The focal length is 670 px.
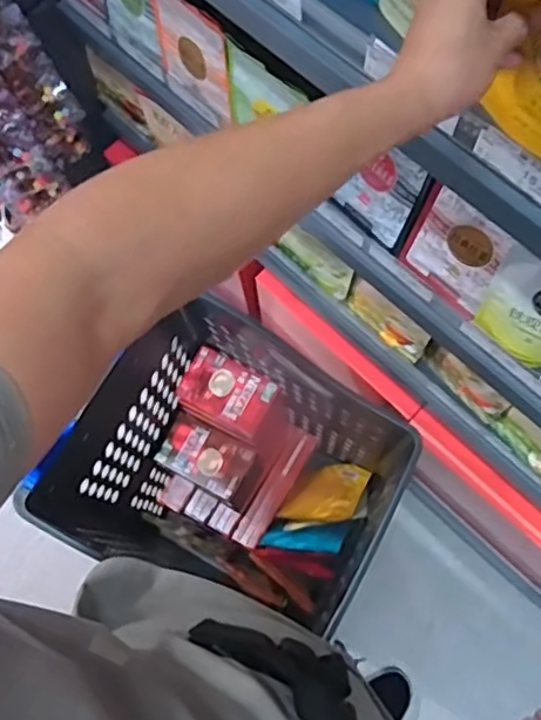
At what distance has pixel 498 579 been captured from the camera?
53.67 inches

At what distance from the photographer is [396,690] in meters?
1.368

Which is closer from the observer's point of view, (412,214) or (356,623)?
(412,214)

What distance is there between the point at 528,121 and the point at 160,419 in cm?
78.3

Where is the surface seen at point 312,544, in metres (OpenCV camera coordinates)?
(0.076, 0.327, 1.198)

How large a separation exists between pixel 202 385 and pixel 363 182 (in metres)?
0.481

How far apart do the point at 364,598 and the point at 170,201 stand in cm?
125.4

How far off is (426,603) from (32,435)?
1288 millimetres

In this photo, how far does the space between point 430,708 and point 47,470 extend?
924 millimetres

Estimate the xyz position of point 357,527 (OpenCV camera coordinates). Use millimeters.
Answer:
(157, 300, 1209)

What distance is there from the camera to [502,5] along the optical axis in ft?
1.543

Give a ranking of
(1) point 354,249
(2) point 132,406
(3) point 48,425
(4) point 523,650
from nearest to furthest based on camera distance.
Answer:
(3) point 48,425 → (1) point 354,249 → (2) point 132,406 → (4) point 523,650

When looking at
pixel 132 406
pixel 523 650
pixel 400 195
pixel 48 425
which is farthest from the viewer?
pixel 523 650

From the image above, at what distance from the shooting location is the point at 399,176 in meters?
0.762

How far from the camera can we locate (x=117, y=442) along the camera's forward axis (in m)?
1.059

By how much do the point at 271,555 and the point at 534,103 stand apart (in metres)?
0.903

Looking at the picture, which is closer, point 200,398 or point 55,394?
point 55,394

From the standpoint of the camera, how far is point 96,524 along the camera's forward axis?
1.070 meters

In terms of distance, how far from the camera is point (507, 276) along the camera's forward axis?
0.701m

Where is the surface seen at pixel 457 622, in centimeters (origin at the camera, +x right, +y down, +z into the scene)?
(38.4, 53.8, 138.0)

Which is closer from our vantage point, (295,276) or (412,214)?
(412,214)

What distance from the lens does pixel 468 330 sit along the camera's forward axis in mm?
809

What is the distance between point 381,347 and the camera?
3.574ft
